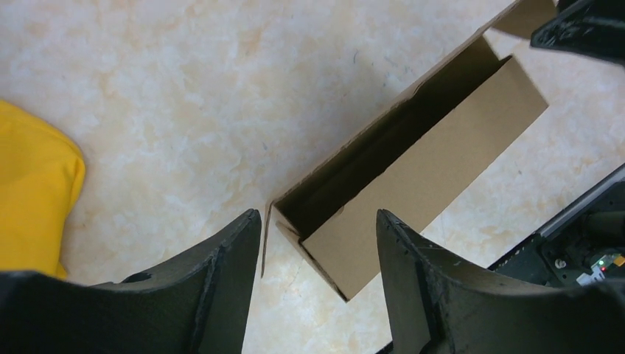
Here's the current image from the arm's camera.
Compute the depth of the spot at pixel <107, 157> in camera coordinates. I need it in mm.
394 mm
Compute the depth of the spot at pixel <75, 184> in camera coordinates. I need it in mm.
368 mm
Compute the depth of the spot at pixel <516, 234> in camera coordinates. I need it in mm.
472 mm
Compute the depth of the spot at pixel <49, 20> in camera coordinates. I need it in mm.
404 mm
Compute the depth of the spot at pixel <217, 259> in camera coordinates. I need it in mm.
89 mm
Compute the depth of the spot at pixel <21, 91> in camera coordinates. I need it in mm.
388 mm
